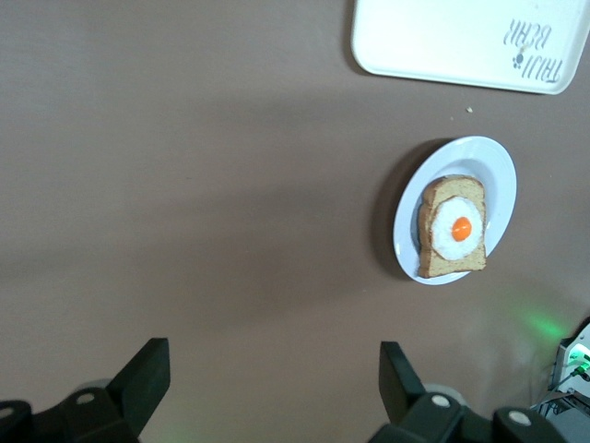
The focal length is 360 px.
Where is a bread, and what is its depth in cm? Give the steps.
Position in the image: (449, 186)
Edge pixels: (452, 175), (452, 272)
Size in the image = 272 - 175 = 97 px
Physical size: about 13.7 cm
Distance from the camera = focal length * physical size / size in the image = 360 * 13.7 / 97 = 50.8 cm
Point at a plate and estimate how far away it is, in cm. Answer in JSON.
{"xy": [480, 157], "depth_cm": 48.4}
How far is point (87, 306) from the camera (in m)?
0.378
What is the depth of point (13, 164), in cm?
31.2
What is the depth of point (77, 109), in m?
0.315
